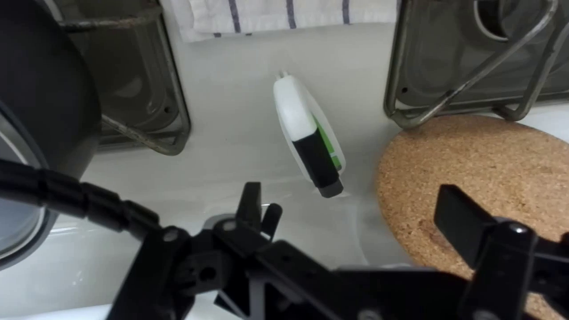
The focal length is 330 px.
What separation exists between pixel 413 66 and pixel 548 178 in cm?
14.0

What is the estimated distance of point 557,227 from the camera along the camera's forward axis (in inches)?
9.44

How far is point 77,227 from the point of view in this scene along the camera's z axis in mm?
332

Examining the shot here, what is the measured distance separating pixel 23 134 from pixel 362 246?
0.312 metres

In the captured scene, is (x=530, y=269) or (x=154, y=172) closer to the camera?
(x=530, y=269)

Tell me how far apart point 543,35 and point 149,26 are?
0.299 meters

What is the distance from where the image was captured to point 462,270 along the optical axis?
0.671ft

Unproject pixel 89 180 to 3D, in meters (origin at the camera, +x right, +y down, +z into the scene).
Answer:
(-0.179, 0.017, 0.296)

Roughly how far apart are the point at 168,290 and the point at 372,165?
0.269 m

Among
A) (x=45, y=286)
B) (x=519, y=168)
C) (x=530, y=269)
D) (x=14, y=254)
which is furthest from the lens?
(x=45, y=286)

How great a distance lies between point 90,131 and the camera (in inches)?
7.58

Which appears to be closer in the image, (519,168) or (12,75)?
(12,75)

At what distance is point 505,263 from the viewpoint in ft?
0.295

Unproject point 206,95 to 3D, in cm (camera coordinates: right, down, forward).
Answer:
(-6.4, -5.3, 26.1)

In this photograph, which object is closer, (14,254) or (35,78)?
(35,78)

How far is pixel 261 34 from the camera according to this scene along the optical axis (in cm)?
23.6

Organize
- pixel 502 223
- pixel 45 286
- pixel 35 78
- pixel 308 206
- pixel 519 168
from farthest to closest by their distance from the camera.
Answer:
pixel 45 286 > pixel 308 206 > pixel 519 168 > pixel 35 78 > pixel 502 223

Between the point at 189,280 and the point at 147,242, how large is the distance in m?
0.019

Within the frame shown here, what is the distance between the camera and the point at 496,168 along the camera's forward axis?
266 mm

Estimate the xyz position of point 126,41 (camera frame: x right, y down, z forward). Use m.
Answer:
(-0.112, -0.084, 0.228)

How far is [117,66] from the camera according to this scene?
239mm

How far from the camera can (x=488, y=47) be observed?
0.913 ft

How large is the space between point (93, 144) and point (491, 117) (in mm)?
324
